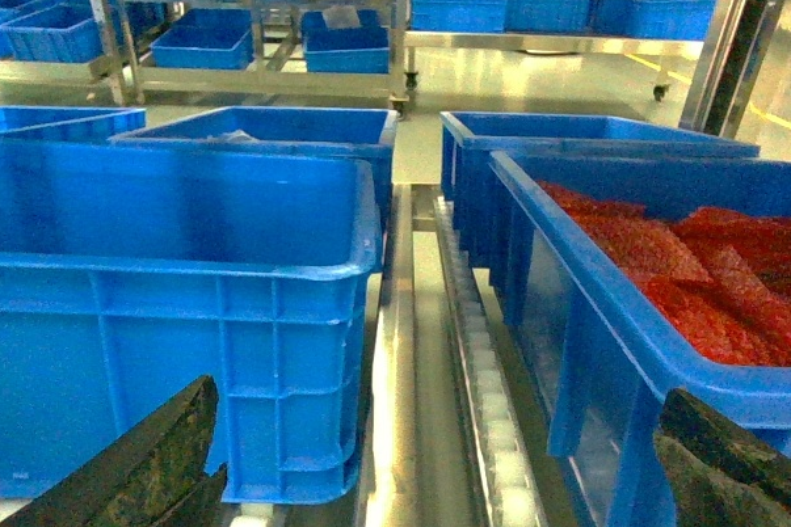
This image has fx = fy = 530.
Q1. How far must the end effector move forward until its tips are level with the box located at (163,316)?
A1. 146 mm

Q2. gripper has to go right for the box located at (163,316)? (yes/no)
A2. no

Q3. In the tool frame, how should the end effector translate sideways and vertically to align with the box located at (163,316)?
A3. 124 mm to the left and 86 mm down

